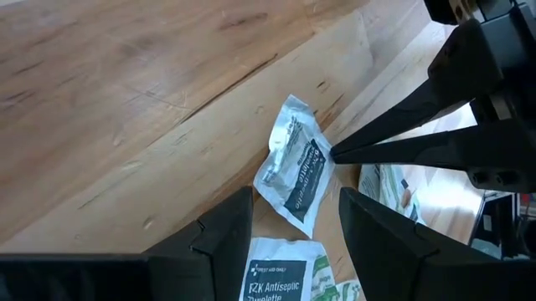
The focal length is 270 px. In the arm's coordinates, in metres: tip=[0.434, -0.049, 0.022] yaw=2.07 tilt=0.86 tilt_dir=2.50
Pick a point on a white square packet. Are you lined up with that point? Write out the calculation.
White square packet: pixel (295, 174)
Going straight down, the gripper lands at: (273, 196)
Offset right in the image ≈ 0.014 m
Offset up in the image ≈ 0.008 m
Image right, in the arm's axes = (cos(yaw), sin(yaw)) = (cos(2.07), sin(2.07)) = (-0.479, 0.878)
Image up, in the arm's axes = (-sin(yaw), cos(yaw)) = (-0.878, -0.479)
Move = offset right × image right + offset up × image up = 0.014 × (-0.479, 0.878) + 0.008 × (-0.878, -0.479) = (-0.014, 0.008) m
Target = tip + move = (0.434, -0.049) + (-0.014, 0.008) = (0.420, -0.041) m
Distance to move = √((-0.014)² + 0.008²) = 0.016 m
Lined up (within 0.02 m)? 0.016 < 0.02, so yes
